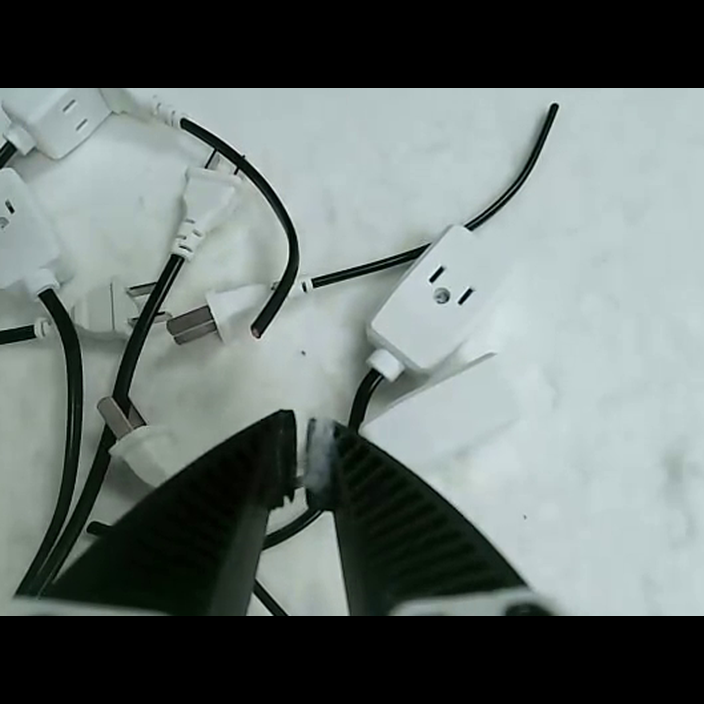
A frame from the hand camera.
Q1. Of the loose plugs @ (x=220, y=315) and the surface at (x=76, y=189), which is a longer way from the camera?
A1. the surface at (x=76, y=189)

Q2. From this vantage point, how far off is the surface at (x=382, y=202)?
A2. ~24.1 centimetres

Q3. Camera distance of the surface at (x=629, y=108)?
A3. ~24.7 centimetres

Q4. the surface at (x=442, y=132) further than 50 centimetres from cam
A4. nope

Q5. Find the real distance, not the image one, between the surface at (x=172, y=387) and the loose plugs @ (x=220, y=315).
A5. ~3.4 centimetres

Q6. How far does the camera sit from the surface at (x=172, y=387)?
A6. ~21.9 centimetres

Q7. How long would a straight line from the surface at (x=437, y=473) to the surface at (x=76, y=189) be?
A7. ~19.0 centimetres

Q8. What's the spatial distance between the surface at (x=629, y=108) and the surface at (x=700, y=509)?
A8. ~15.8 centimetres

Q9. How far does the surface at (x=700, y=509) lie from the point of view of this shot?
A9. ~19.3 centimetres

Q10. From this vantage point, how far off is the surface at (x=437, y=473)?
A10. ~20.3 centimetres

